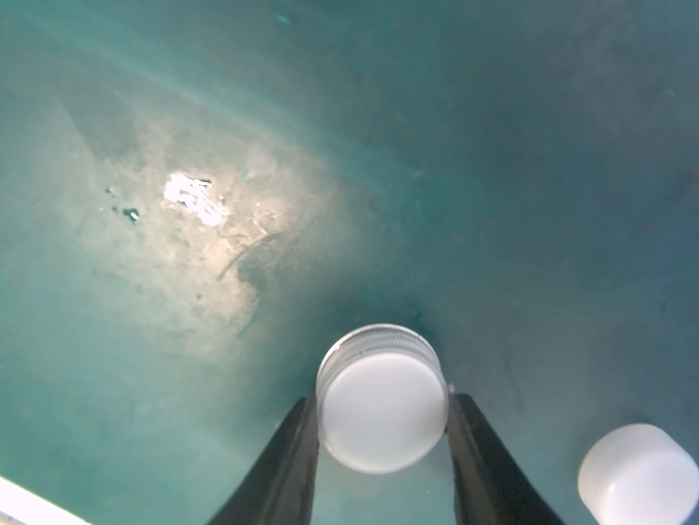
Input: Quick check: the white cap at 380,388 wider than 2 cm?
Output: Yes.
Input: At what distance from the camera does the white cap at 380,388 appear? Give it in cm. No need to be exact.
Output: 9 cm, roughly.
